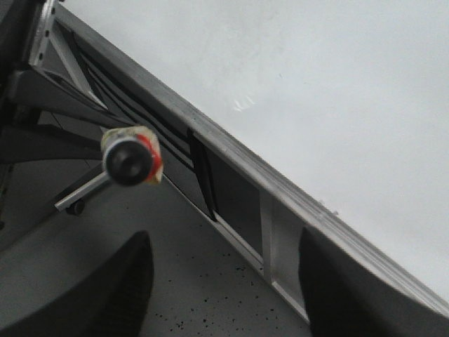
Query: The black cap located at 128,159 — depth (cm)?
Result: 14.5
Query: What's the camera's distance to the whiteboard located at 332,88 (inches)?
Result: 10.3
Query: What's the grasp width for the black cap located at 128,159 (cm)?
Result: 1.9
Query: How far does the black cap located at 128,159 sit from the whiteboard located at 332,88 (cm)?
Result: 17.7
